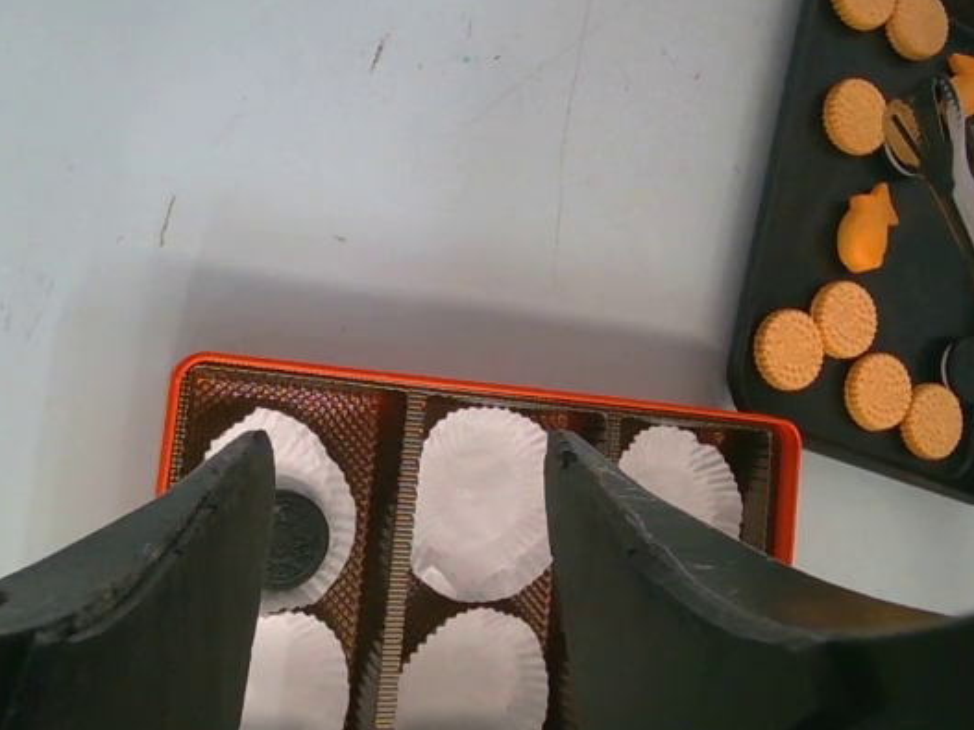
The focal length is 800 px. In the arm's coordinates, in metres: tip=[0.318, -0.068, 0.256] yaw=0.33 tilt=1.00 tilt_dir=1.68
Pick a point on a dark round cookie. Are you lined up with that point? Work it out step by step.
Dark round cookie: pixel (300, 531)
Going straight down, the gripper lands at: (245, 433)
Offset right in the picture ≈ 0.024 m
Offset up in the picture ≈ -0.045 m
Picture right, in the arm's axes = (cos(yaw), sin(yaw)) = (cos(0.33), sin(0.33)) = (0.946, 0.324)
Picture up, in the arm's axes = (-sin(yaw), cos(yaw)) = (-0.324, 0.946)
Move = offset right × picture right + offset up × picture up = 0.024 × (0.946, 0.324) + (-0.045) × (-0.324, 0.946) = (0.037, -0.035) m
New position = tip + move = (0.318, -0.068) + (0.037, -0.035) = (0.355, -0.103) m
Length of the move = √(0.037² + (-0.035)²) = 0.051 m
Lined up (within 0.02 m)? 0.051 ≥ 0.02, so no
